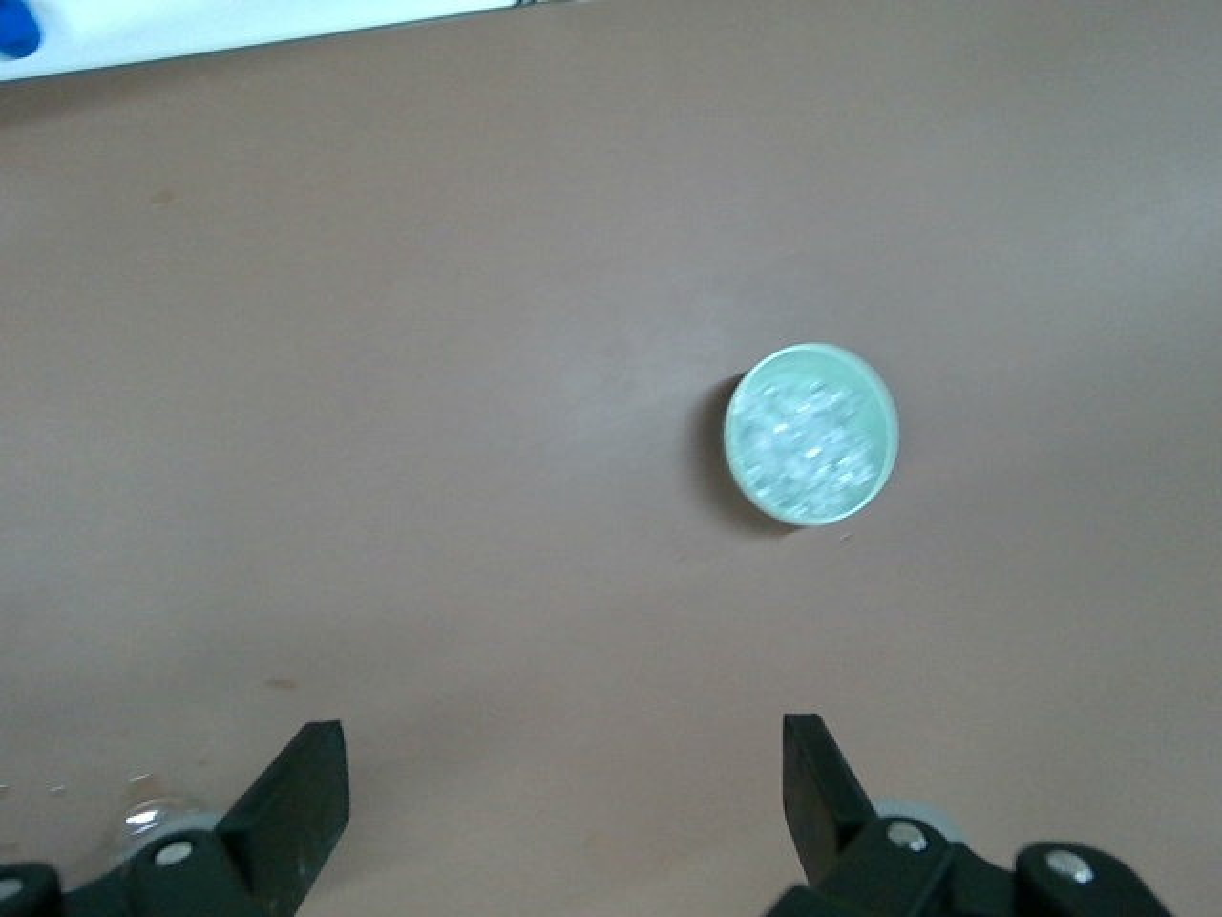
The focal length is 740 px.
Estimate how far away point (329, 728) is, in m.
0.15
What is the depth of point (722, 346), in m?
0.60
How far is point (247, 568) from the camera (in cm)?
52.4
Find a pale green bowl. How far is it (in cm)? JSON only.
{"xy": [829, 363], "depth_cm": 57.0}
